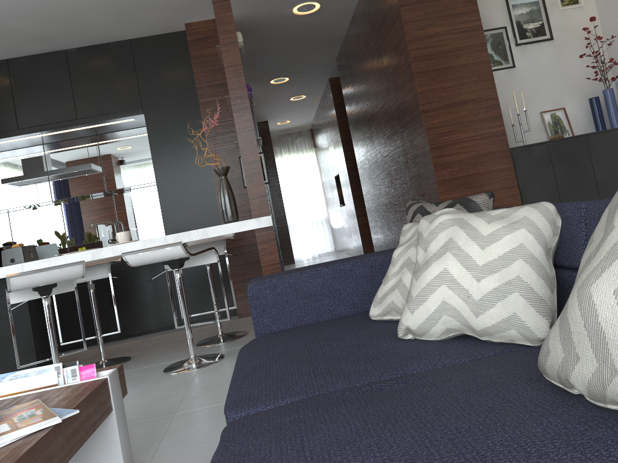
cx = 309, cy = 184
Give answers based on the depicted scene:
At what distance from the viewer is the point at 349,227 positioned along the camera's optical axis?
808cm

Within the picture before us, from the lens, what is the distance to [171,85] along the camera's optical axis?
15.3 ft

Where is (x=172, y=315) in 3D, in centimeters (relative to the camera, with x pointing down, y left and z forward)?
(112, 116, 451)

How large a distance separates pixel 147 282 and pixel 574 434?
4.19m

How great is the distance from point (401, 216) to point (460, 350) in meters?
3.47

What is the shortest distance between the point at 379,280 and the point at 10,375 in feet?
4.24

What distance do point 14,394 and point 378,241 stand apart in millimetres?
4680

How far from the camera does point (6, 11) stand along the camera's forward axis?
3776 millimetres

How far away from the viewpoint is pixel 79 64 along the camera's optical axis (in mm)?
4630

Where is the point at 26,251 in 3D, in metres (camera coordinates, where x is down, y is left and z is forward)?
(0.60, 2.53, 4.78)

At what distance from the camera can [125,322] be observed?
176 inches

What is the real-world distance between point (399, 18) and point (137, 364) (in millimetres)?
2900

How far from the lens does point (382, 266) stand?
2.10 meters

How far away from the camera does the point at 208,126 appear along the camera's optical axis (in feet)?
14.8

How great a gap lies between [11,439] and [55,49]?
4146 millimetres

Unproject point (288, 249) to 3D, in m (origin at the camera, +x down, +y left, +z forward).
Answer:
(1.13, 0.35, 9.24)

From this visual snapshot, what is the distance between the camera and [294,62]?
6308 millimetres

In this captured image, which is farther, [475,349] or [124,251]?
[124,251]

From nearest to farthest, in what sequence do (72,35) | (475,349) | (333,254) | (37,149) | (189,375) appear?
(475,349) < (189,375) < (72,35) < (37,149) < (333,254)

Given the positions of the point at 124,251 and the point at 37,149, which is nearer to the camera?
the point at 124,251

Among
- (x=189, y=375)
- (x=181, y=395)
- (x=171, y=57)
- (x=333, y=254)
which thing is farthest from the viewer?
(x=333, y=254)

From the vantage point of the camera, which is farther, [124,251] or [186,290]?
[186,290]

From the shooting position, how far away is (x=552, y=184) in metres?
3.70
